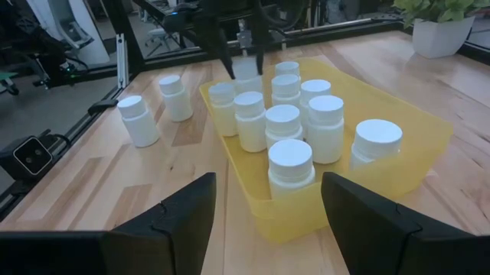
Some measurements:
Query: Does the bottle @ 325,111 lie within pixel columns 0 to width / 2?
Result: no
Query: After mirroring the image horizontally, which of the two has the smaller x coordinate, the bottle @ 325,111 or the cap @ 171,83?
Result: the bottle
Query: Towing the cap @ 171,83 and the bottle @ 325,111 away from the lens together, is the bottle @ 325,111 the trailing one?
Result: yes
